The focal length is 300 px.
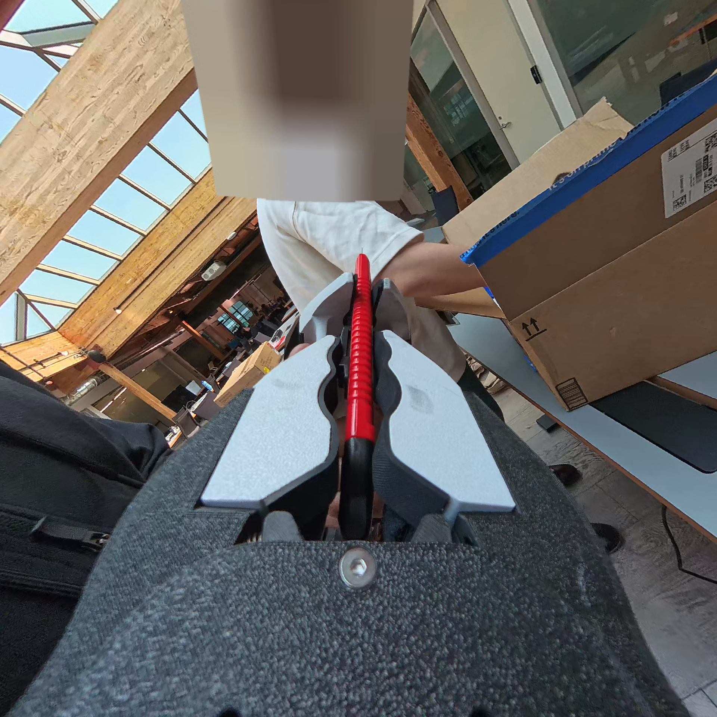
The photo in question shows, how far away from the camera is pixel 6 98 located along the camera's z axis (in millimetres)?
4162

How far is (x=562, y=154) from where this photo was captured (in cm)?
76.2

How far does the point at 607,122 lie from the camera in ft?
2.367

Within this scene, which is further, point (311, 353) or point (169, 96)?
point (169, 96)

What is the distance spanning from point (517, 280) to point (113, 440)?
0.586 m

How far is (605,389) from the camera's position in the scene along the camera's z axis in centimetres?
59.5

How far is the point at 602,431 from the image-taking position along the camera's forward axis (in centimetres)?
56.4

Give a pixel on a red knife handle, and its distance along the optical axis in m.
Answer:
(360, 368), 0.114 m

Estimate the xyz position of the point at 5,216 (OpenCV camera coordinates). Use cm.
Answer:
(-291.0, -117.3, 247.7)

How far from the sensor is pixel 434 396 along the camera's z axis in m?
0.092

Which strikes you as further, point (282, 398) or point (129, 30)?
point (129, 30)

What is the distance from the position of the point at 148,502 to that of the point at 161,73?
3470 mm

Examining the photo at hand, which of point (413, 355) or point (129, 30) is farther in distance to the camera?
point (129, 30)

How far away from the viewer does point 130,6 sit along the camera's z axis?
2156 millimetres

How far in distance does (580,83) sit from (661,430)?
3692mm

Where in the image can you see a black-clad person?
[58, 446]

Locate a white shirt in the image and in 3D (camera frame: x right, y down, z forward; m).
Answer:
(329,240), at (-0.054, -0.222, 0.567)

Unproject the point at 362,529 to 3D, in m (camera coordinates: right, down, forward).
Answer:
(0.001, 0.048, 0.084)

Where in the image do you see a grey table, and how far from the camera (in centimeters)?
[582, 419], 60.6 centimeters

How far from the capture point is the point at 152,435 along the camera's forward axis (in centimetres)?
38.3

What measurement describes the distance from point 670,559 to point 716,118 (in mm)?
1133
